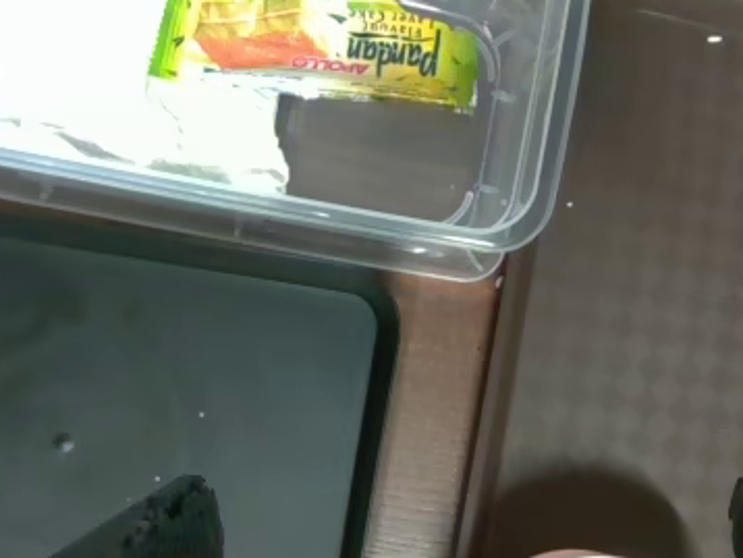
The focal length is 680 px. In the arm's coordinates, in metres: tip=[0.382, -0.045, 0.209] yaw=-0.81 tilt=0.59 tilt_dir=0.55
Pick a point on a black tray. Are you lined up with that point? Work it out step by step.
Black tray: pixel (54, 361)
Spot straight below the gripper: (401, 398)
Error right in the picture ≈ -0.151 m
Error up in the picture ≈ 0.014 m
Picture right, in the arm's axes = (cos(yaw), sin(yaw)) = (cos(-0.81), sin(-0.81)) = (0.689, -0.724)
Picture up, in the arm's axes = (-sin(yaw), cos(yaw)) = (0.724, 0.689)
Move = error right × picture right + error up × picture up = -0.151 × (0.689, -0.724) + 0.014 × (0.724, 0.689) = (-0.094, 0.119) m
New position = tip + move = (0.382, -0.045) + (-0.094, 0.119) = (0.288, 0.074) m
Distance to move = √((-0.094)² + 0.119²) = 0.152 m
Lined up (within 0.02 m)? 0.152 ≥ 0.02, so no
